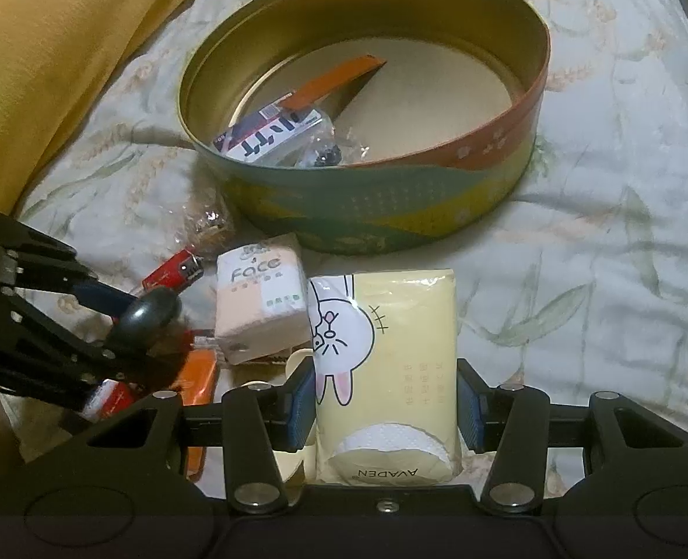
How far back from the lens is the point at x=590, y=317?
about 24.2 cm

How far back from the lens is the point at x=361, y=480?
about 11.4 cm

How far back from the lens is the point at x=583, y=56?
about 34.1 cm

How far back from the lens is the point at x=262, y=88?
about 39.5 cm

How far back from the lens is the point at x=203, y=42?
about 32.6 cm

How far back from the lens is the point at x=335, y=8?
about 38.2 cm

